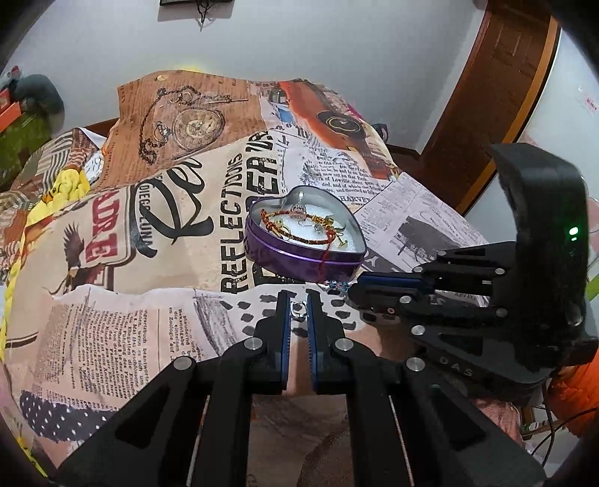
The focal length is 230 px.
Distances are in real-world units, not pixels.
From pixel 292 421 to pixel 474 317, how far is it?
0.373 feet

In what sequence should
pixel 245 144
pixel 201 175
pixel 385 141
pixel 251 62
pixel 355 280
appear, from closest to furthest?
pixel 355 280
pixel 201 175
pixel 245 144
pixel 251 62
pixel 385 141

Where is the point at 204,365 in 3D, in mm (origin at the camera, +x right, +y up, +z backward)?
(-34, -43, -67)

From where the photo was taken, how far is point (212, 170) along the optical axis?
29.2cm

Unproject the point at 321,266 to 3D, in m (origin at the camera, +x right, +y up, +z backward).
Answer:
(0.016, -0.019, -0.174)

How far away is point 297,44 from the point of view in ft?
3.27

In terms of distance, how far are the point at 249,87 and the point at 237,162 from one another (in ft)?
1.79

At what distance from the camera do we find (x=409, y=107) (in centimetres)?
159.1

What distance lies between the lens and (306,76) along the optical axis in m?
1.20

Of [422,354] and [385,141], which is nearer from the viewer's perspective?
[422,354]

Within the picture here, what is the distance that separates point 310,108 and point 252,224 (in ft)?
2.06

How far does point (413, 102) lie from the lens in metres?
1.55

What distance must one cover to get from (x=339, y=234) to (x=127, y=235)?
8.23 inches

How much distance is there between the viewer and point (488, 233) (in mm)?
930

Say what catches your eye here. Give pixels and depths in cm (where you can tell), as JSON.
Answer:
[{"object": "small silver ring", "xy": [297, 308]}, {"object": "purple heart-shaped tin", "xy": [299, 259], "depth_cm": 16.9}, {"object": "wooden door", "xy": [498, 93]}, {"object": "bedspread", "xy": [150, 232], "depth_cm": 20.0}]

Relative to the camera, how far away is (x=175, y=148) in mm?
417

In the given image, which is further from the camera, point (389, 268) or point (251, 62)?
point (251, 62)

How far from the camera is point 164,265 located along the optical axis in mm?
181
